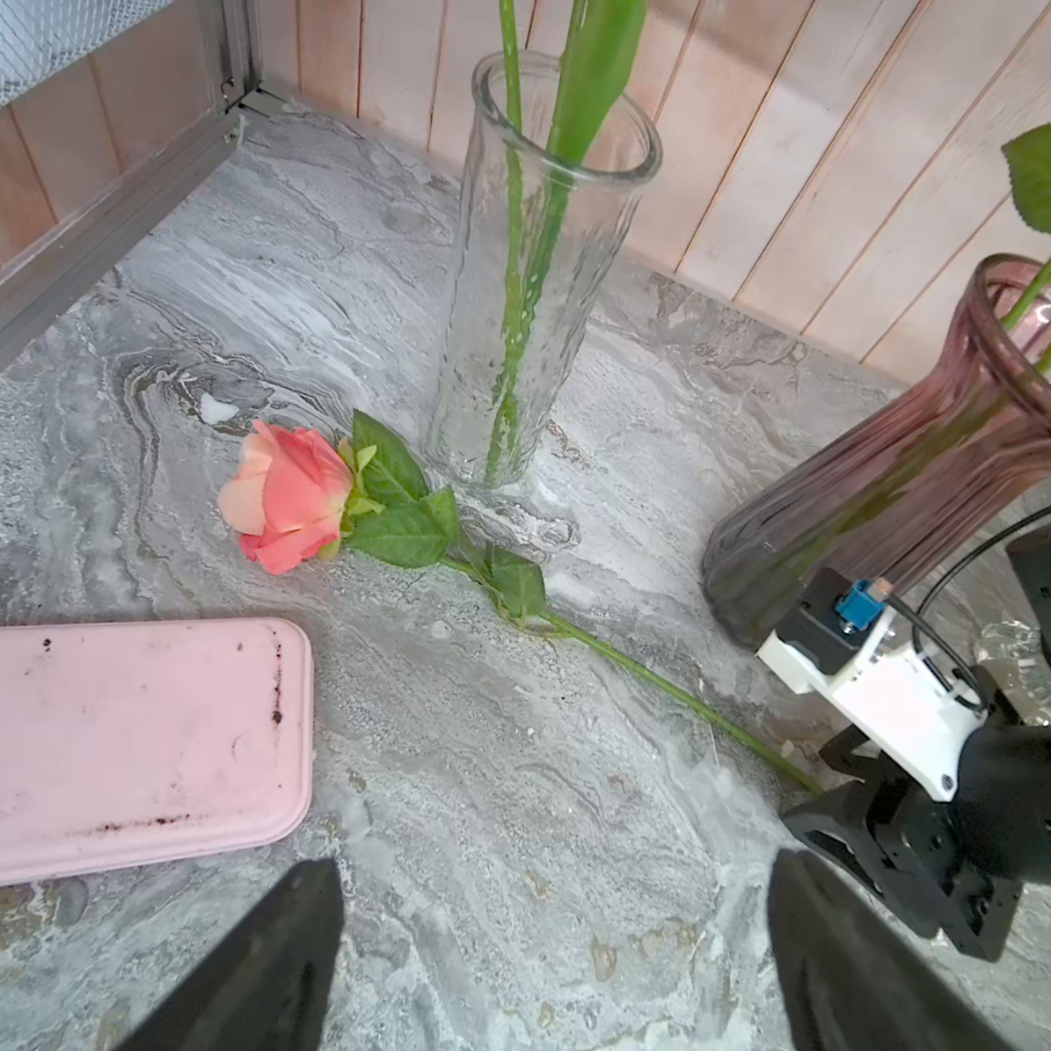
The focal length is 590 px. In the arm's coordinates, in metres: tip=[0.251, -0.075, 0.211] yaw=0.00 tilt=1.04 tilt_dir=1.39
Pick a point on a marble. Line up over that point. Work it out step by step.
Marble: at (549, 829)
Going straight down, the gripper lands at: (417, 902)
Offset right in the picture ≈ 0.061 m
Offset up in the picture ≈ 0.030 m
Picture right, in the arm's axes = (cos(yaw), sin(yaw)) = (cos(0.00), sin(0.00)) = (1.000, 0.000)
Picture up, in the arm's axes = (-sin(yaw), cos(yaw)) = (0.000, 1.000)
Move = offset right × picture right + offset up × picture up = 0.061 × (1.000, 0.000) + 0.030 × (0.000, 1.000) = (0.061, 0.030) m
New position = tip + move = (0.251, -0.075) + (0.061, 0.030) = (0.312, -0.045) m
Length of the move = √(0.061² + 0.030²) = 0.068 m
Lined up to begin with (within 0.02 m)? 0.068 ≥ 0.02, so no
